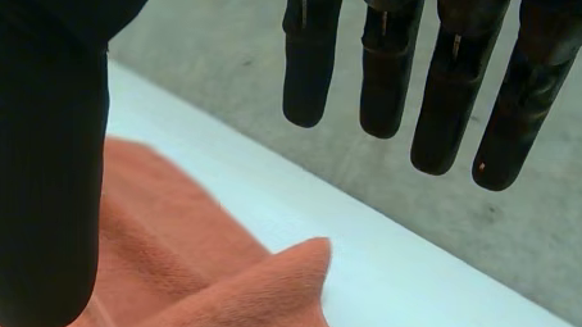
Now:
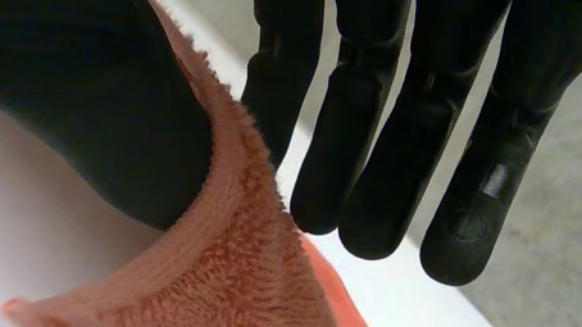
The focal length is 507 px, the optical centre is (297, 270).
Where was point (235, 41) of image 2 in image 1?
[304, 154]
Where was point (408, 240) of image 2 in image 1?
[539, 307]
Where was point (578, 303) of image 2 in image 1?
out of view
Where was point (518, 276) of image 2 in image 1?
out of view
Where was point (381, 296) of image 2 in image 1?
out of view
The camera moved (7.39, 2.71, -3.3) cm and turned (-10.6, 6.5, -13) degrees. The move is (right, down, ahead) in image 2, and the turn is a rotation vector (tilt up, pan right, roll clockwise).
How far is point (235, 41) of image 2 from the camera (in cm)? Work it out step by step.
Same point in image 1: (304, 154)
Lens distortion: small
Corrected for the turn = (304, 154) rotated by (10.6, -6.5, 13) degrees = (284, 48)
Parallax in x = 284 - 235 = 49 px
Pixels from centre = 284 - 297 = -13 px
Depth = (focal length * move right - pixels from centre * move ahead) / parallax = (507 * 7.39 - (-13) * (-3.3)) / 49 = (3746.73 - 42.9) / 49 = 3703.83 / 49 = 75.6 cm
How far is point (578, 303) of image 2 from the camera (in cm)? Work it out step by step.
Same point in image 1: out of view, so can't triangulate
Depth ~ 64.2 cm
